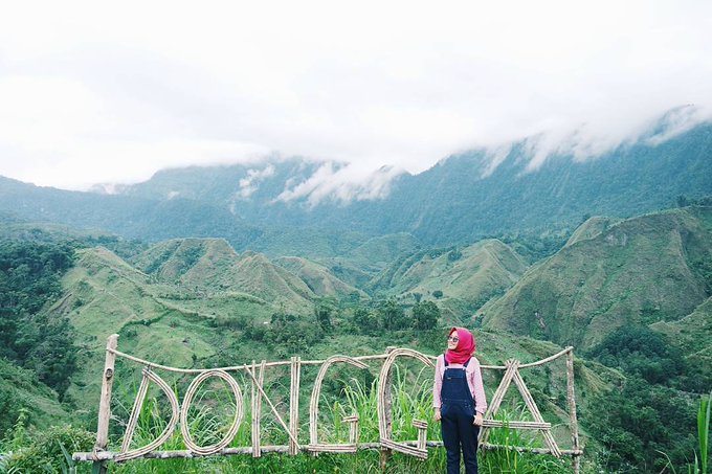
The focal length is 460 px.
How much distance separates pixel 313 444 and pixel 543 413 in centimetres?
3211

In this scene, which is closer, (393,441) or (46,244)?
(393,441)

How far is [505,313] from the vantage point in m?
72.8

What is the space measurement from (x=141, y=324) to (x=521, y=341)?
3994cm

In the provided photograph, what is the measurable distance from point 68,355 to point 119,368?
5588 mm

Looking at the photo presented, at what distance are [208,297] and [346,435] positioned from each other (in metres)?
60.3

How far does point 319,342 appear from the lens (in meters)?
41.4

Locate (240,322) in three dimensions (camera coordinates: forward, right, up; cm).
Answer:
(4856, -1217, -903)

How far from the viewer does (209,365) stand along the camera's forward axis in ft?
120

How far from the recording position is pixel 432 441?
4555mm

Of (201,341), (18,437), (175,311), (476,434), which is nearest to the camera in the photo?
(476,434)

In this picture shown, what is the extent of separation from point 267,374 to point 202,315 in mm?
27011

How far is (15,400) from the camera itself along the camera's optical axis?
87.6 feet

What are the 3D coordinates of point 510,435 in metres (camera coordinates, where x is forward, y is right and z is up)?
(4.50, 1.51, -1.94)

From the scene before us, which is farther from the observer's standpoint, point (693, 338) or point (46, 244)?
point (46, 244)

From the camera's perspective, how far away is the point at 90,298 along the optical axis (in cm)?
5391

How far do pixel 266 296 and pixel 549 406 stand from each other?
2058 inches

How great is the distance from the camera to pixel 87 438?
17.7ft

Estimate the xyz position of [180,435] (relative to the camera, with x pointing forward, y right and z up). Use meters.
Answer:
(4.53, -1.72, -1.95)

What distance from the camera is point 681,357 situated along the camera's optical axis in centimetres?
4678

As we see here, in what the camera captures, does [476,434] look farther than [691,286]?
No

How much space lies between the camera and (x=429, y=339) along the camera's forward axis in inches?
1618

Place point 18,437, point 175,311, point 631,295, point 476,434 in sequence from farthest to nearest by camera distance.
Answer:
point 631,295 > point 175,311 > point 18,437 > point 476,434
